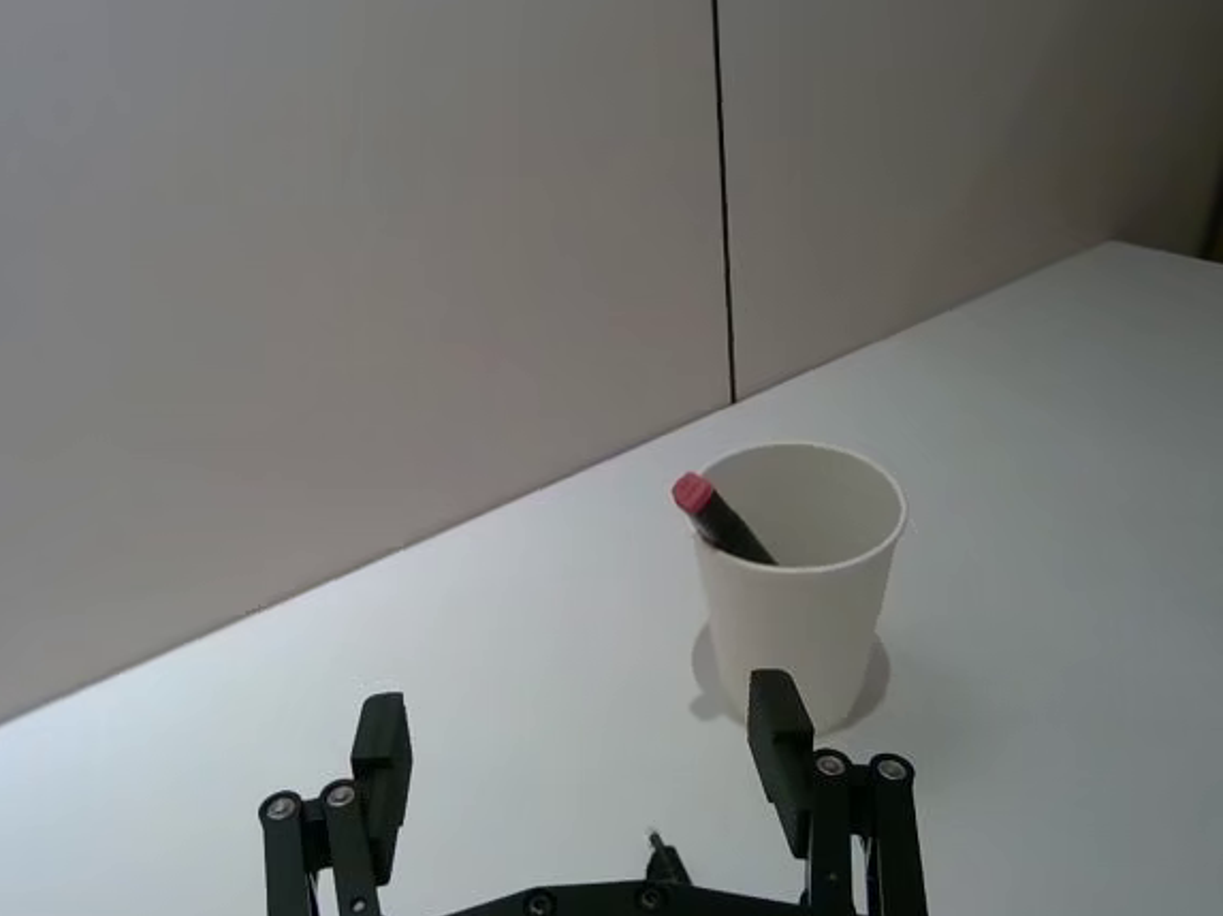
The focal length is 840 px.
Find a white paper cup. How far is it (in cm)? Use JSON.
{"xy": [822, 507], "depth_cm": 37.8}
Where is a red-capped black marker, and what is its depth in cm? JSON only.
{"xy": [718, 519], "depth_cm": 31.5}
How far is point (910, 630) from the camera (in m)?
0.416
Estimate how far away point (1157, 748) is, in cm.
34.8
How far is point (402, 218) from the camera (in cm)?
45.4
